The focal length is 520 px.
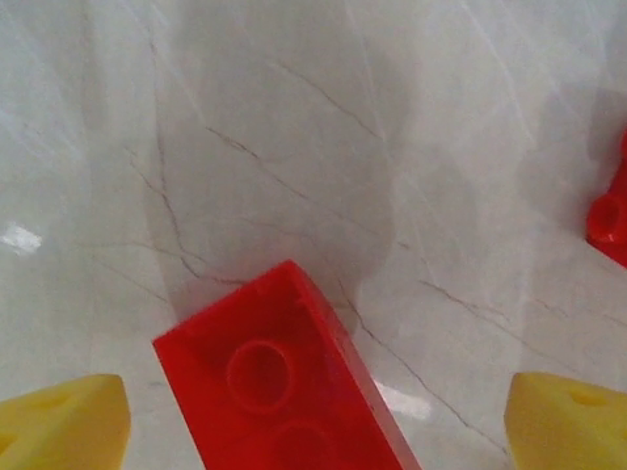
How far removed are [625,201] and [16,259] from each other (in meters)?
0.12

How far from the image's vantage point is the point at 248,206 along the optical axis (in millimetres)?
100

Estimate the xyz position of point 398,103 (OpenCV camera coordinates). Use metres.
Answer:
(0.016, -0.025, 0.095)

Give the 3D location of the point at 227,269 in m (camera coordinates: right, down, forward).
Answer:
(-0.017, 0.007, 0.104)

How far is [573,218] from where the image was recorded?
10.7cm

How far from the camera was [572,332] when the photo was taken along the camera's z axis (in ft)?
0.39

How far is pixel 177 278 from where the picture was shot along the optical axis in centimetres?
10.4

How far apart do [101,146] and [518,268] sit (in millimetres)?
88

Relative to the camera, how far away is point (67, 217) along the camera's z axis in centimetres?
9.7

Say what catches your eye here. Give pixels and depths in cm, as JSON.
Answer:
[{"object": "red lego", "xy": [287, 394], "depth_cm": 8.8}]

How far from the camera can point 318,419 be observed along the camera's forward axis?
90 millimetres

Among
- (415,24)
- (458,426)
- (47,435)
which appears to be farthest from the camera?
(458,426)

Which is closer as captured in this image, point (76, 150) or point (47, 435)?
point (47, 435)

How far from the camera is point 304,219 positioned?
0.334ft

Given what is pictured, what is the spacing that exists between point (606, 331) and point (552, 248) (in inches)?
1.07

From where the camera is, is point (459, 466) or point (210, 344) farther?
point (459, 466)

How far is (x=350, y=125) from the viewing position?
96 millimetres
